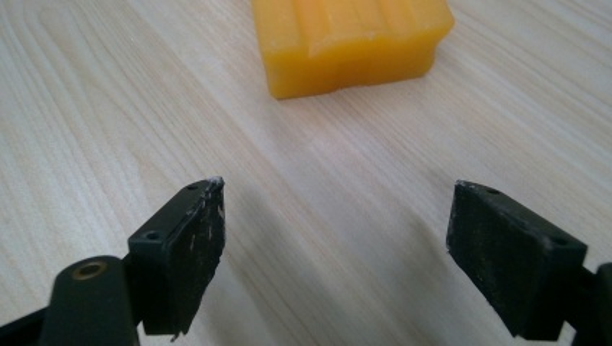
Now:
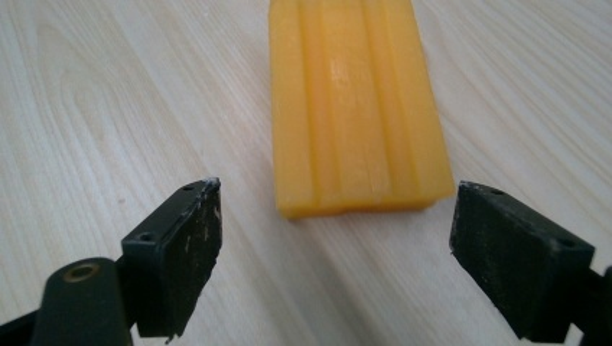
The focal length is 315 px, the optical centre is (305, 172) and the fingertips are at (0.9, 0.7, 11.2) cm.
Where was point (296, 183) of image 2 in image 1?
[281, 30]
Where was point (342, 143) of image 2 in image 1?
out of view
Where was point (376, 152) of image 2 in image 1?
out of view
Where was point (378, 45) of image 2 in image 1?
out of view
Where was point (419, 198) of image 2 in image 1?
[417, 33]
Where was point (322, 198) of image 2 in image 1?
[310, 45]
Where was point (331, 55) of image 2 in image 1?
out of view
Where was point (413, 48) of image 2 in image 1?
out of view
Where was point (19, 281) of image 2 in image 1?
out of view
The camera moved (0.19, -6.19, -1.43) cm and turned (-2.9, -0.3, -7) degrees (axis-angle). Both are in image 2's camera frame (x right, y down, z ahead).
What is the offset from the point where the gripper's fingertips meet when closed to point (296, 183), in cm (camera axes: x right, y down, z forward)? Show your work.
Same point in image 1: (281, 30)
Lens distortion: small
With the camera's turn undone = (281, 30) rotated by (2.9, 0.3, 7) degrees = (301, 9)
Disparity in y = 9 − 183 = -174 px
Pixels from centre = 9 − 172 = -163 px
Depth = (focal length × move down − pixels from centre × move ahead) / disparity = (315 × (-6.19) − (-163) × (-1.43)) / (-174) = (-1949.85 − 233.09) / (-174) = -2182.94 / (-174) = 12.5 cm
Right of the camera = (x − centre x) × depth / focal length = (296 − 305) × 12.5 / 315 = -0.4 cm
Down from the camera = (y − centre y) × depth / focal length = (183 − 172) × 12.5 / 315 = 0.4 cm
From the fingertips = (right, down, depth) − fingertips = (-0.4, 0.4, 12.5) − (0.9, 0.7, 11.2) = (-1.3, -0.3, 1.3) cm
Is that point where the fingertips would close? maybe
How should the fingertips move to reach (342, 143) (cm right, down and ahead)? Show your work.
Same point in image 1: out of view, so can't triangulate
Estimated depth ≈ 12.9 cm
Right of the camera = (x − centre x) × depth / focal length = (342 − 305) × 12.9 / 315 = 1.5 cm
Down from the camera = (y − centre y) × depth / focal length = (143 − 172) × 12.9 / 315 = -1.2 cm
From the fingertips = (right, down, depth) − fingertips = (1.5, -1.2, 12.9) − (0.9, 0.7, 11.2) = (0.6, -1.9, 1.7) cm
Is that point where the fingertips would close? no
